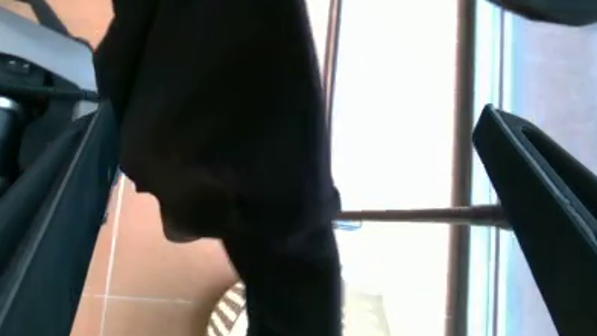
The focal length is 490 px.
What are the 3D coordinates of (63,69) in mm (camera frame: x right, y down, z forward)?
(-459, -191, 907)

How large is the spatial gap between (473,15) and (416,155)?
448 millimetres

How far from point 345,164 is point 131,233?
572 millimetres

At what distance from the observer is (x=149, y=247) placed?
116.2cm

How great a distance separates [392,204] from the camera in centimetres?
134.3

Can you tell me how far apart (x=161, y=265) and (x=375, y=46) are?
0.809 m

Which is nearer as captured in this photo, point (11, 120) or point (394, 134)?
point (11, 120)

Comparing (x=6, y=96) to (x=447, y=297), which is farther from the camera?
(x=447, y=297)

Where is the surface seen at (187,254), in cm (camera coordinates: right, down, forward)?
(-27.5, 21.1, 119.1)

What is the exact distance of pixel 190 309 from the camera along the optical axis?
1.179 m

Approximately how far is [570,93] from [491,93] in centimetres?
19.8

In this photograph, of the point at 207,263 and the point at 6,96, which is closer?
the point at 6,96

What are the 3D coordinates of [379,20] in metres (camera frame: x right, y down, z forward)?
(0.219, -0.411, 1.368)

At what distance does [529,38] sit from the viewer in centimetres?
142.7

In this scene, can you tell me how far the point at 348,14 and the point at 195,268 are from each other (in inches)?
31.10

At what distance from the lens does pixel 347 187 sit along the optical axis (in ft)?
4.304

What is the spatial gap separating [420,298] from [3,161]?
1066 millimetres

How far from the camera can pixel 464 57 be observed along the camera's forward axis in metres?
1.436

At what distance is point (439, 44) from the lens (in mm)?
1415

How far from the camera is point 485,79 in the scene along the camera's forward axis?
4.655ft

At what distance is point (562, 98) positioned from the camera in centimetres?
132.6
